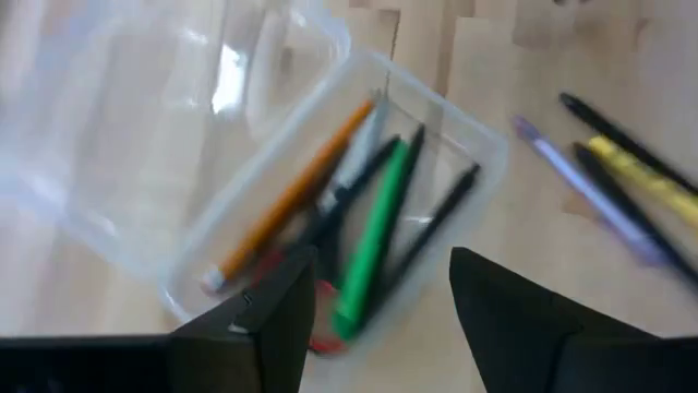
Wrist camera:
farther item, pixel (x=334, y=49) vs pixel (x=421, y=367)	Pixel (x=334, y=49)
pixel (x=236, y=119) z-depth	11.2 inches
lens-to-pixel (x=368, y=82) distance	11.1 inches
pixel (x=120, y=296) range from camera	10.3 inches
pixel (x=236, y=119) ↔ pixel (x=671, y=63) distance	13.0 inches
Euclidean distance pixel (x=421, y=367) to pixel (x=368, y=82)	8.5 inches
